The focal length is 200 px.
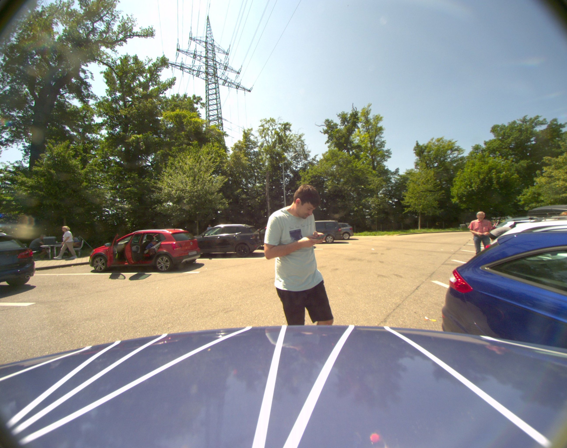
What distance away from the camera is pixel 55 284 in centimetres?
628

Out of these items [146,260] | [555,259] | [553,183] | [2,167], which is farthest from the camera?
[2,167]

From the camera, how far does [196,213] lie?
1735 centimetres

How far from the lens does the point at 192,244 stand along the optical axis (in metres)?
7.70

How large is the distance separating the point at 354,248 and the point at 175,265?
9.81m

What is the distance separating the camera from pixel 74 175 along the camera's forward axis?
40.0 ft

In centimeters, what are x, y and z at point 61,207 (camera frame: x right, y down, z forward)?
(-1275, -107, 1136)

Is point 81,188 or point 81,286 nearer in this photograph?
point 81,286

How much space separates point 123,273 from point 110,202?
16926 mm

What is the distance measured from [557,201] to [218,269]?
2290 centimetres

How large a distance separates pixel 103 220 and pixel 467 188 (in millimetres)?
43157

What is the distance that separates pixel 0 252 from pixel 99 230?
16587 millimetres

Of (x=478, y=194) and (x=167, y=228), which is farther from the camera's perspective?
(x=478, y=194)

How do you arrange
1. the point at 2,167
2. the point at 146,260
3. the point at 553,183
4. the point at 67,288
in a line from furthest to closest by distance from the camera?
1. the point at 2,167
2. the point at 553,183
3. the point at 146,260
4. the point at 67,288

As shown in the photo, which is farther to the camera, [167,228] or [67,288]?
[167,228]

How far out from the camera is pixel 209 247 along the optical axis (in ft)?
31.2

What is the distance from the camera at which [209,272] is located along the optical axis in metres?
7.32

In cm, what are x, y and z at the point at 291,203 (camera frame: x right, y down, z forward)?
(95, -319, 2779)

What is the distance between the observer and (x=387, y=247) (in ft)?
40.6

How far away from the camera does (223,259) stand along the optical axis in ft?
32.3

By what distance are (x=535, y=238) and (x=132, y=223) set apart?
24.8 m

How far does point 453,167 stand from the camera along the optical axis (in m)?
38.7

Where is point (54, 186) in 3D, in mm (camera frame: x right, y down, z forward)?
(-13175, -2272, 11417)
